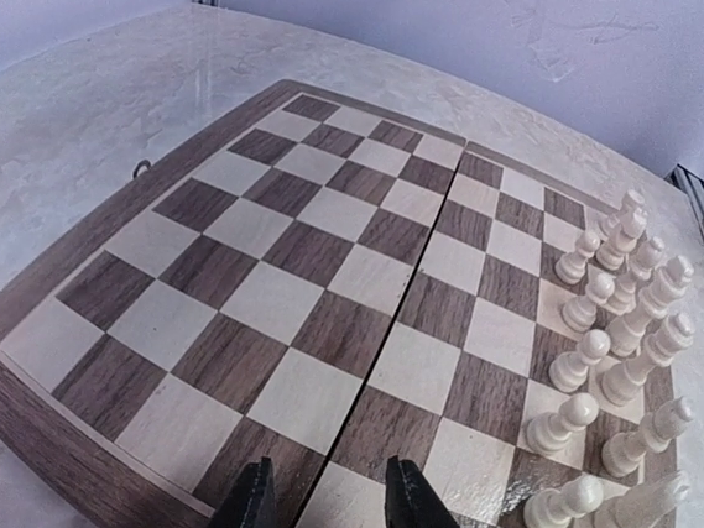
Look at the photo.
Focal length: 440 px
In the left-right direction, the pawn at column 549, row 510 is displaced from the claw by 68 millimeters to the right.
